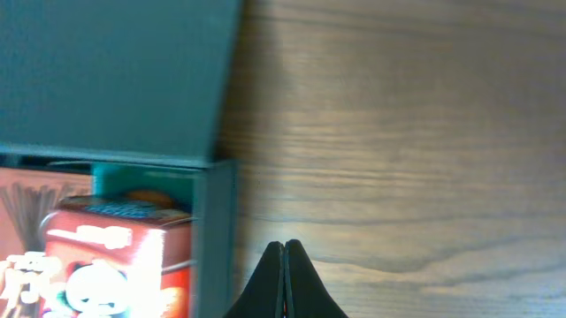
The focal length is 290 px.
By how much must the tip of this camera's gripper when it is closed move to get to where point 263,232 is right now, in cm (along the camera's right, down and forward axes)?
(-1.3, 2.3, 12.5)

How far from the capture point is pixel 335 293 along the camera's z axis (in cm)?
22.0

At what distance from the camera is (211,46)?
0.164 m

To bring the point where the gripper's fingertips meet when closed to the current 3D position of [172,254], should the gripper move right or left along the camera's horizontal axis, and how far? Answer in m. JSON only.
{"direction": "left", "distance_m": 0.057}

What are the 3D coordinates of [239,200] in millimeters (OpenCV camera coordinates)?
(-31, 33, 220)

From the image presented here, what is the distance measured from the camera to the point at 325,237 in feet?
0.715

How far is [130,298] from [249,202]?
0.322 ft

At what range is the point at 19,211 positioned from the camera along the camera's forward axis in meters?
0.205

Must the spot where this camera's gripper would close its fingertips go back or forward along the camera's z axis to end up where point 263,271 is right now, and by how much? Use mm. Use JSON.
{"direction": "back", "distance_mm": 24}

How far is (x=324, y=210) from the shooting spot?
217mm

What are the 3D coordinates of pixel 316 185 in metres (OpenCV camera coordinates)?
(0.027, 0.021, 0.216)

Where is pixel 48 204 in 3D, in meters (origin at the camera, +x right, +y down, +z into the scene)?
(-0.166, 0.034, 0.204)

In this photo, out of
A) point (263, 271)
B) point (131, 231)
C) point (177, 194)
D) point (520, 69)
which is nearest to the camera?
point (263, 271)

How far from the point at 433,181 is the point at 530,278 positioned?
102mm

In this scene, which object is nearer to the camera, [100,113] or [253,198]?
[100,113]

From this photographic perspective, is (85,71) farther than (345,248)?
No

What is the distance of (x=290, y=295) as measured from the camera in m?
0.061

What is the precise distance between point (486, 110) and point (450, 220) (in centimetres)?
8.5

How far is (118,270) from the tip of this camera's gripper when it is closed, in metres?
0.101

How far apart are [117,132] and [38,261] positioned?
0.144 m

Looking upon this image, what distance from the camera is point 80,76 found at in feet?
0.522

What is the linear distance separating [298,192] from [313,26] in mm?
124

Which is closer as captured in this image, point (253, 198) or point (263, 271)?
point (263, 271)

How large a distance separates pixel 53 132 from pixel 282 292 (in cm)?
14.5

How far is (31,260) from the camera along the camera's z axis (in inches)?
8.13

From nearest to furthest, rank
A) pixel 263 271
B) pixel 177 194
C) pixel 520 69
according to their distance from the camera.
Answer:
pixel 263 271 → pixel 177 194 → pixel 520 69

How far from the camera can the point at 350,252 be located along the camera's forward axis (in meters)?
0.217
